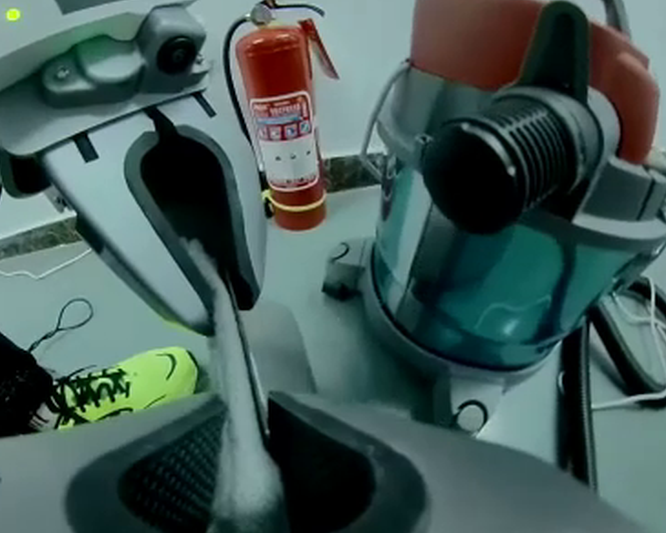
Prompt: Where in the image do you see the floor, and how far from the camera (in m)?
Response: column 325, row 314, 0.492 m

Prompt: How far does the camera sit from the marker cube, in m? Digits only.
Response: No marker cube in this image.

Prompt: Is a red fire extinguisher visible? (Y/N)
Response: Y.

Prompt: What's the length of the vector from pixel column 176, row 11 to pixel column 358, row 269, in m? Digits only.
Response: 0.390

Prompt: distance from pixel column 395, row 73 to pixel column 263, row 81, in m? Digits only.
Response: 0.294

